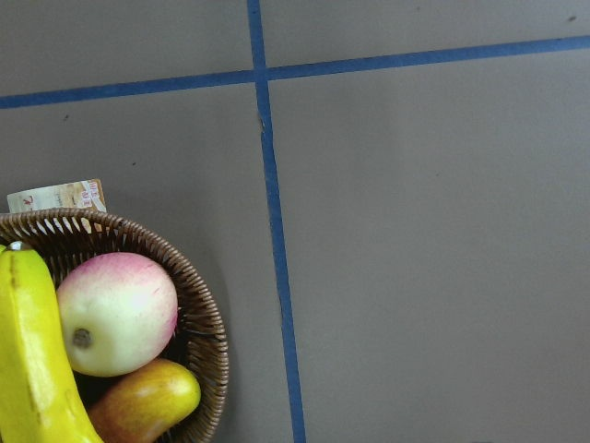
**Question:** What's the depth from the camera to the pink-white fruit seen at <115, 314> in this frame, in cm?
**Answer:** Around 27.7 centimetres.

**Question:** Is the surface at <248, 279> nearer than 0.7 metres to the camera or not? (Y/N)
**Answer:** Y.

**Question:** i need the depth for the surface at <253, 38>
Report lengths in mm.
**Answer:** Around 343 millimetres.

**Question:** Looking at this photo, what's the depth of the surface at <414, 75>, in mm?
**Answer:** Around 347 millimetres.

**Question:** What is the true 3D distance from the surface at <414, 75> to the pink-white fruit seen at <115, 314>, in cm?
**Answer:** Around 28.7 centimetres.

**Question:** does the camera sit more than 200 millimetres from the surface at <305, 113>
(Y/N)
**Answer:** Y.

